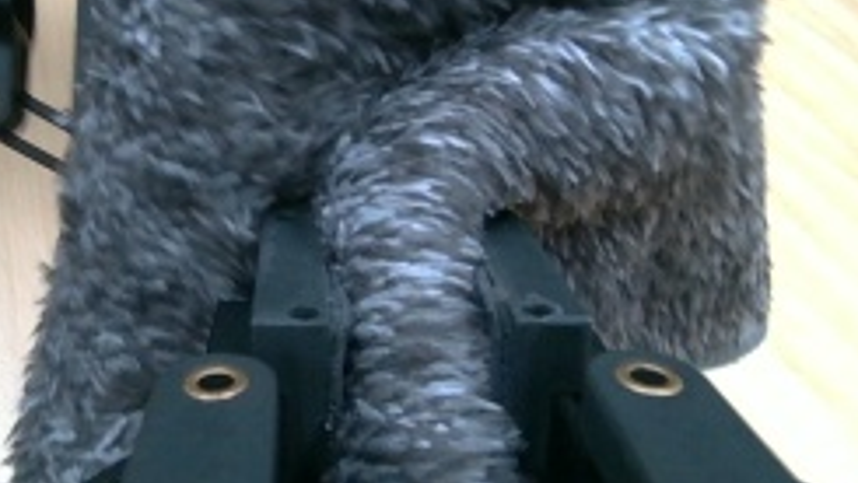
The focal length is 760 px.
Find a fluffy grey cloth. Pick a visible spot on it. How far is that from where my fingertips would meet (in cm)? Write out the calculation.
Where the fingertips would meet: pixel (381, 247), depth: about 11.2 cm
Fluffy grey cloth: pixel (429, 26), depth: about 9.0 cm
Forward = object depth - fingertip depth = 9.0 - 11.2 = -2.2 cm
Right of the fingertips: about 0.4 cm
Down from the fingertips: about -2.7 cm
Distance = sqrt(forward^2 + right^2 + down^2) = sqrt((-2.2)^2 + 0.4^2 + (-2.7)^2) = 3.5 cm
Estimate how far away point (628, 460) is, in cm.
6.0
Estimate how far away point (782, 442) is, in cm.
21.5
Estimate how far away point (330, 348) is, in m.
0.076
